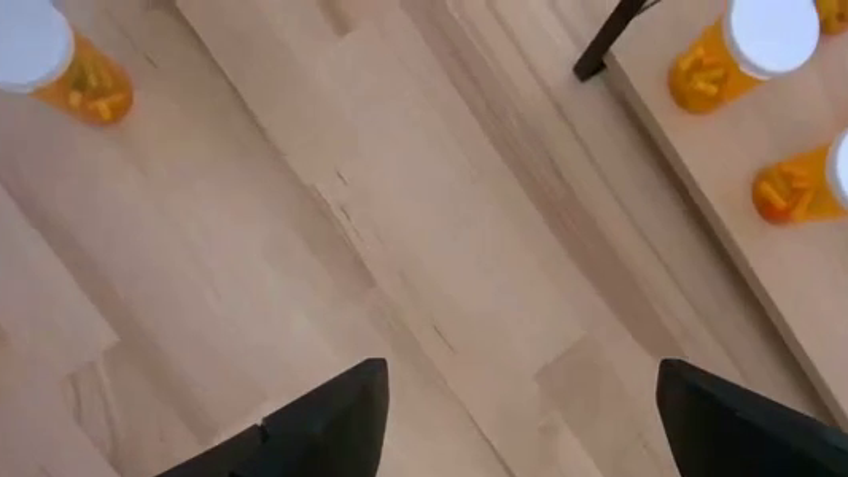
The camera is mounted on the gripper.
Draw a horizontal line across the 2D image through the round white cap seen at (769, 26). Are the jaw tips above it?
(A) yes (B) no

B

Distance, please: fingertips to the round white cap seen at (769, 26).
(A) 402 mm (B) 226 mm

B

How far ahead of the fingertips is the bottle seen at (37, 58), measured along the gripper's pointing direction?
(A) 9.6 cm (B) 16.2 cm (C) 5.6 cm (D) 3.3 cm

B

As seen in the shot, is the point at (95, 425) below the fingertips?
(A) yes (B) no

A

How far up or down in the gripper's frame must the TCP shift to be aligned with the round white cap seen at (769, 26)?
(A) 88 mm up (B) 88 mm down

A

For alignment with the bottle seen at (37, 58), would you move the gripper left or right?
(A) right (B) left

B

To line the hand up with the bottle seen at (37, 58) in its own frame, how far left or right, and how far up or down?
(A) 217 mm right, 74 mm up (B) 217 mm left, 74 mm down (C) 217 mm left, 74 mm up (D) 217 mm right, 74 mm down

C

